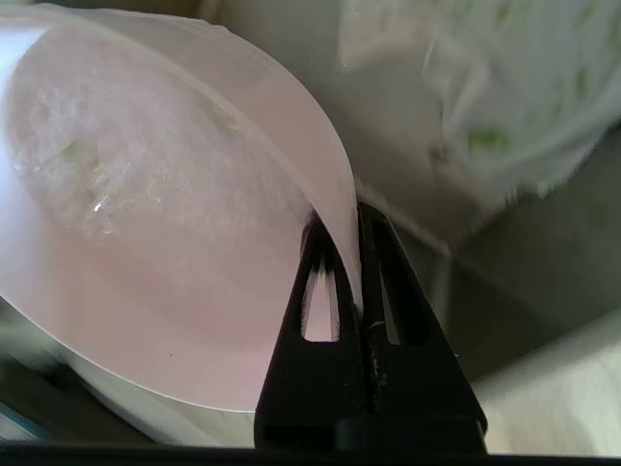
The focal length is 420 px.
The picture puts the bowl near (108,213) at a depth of 15.2 cm.
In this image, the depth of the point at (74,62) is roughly 11.9 cm.
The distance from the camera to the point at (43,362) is 46.4 cm.
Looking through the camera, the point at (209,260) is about 16.3 cm away.
